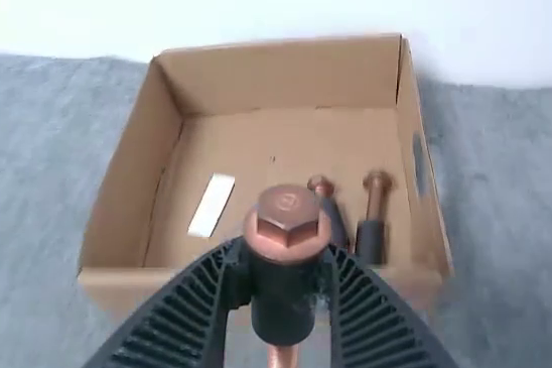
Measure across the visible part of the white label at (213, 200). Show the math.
Actual span ≈ 5.2 cm
Edge pixels: (197, 236), (225, 175)
Apparent span = sqrt((225 - 197)^2 + (236 - 175)^2) = 67 px
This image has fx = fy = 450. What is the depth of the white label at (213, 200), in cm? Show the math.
Depth = focal length * actual span / apparent span = 450 * 5.2 / 67 = 34.9 cm
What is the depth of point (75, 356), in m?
0.278
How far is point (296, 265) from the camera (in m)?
0.111
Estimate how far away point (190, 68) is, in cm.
35.9
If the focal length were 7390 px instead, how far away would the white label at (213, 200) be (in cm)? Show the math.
Depth = focal length * actual span / apparent span = 7390 * 5.2 / 67 = 573.6 cm
